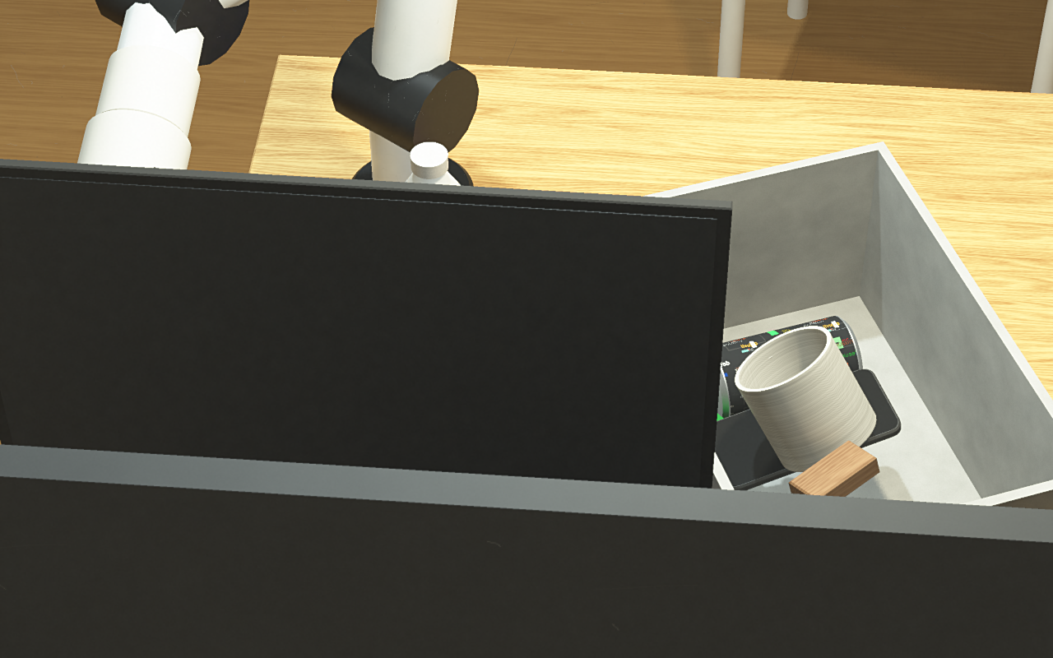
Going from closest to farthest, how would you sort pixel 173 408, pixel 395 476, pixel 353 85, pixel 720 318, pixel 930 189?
pixel 395 476
pixel 720 318
pixel 173 408
pixel 353 85
pixel 930 189

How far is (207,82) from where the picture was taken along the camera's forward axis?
3251 mm

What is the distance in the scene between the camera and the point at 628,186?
2.170m

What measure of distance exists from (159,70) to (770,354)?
1.722ft

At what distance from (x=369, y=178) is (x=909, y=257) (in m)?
0.494

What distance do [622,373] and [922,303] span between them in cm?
42.6

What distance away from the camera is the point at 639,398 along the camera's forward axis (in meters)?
1.607

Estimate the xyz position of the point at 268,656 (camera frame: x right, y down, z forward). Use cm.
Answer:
(-13.2, 16.8, 123.1)

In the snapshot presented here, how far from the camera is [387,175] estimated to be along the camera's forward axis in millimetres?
2070

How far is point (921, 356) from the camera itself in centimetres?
195.7

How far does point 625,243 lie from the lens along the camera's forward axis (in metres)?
1.506

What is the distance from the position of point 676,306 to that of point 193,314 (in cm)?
32.1

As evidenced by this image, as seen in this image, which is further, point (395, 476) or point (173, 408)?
point (173, 408)

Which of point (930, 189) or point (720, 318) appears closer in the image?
point (720, 318)

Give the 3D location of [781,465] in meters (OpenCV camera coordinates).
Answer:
(0.195, 0.104, 1.834)

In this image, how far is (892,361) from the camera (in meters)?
2.010

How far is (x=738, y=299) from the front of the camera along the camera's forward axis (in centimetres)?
201.8

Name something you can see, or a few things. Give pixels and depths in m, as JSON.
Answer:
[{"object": "block", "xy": [837, 473], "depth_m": 1.747}]
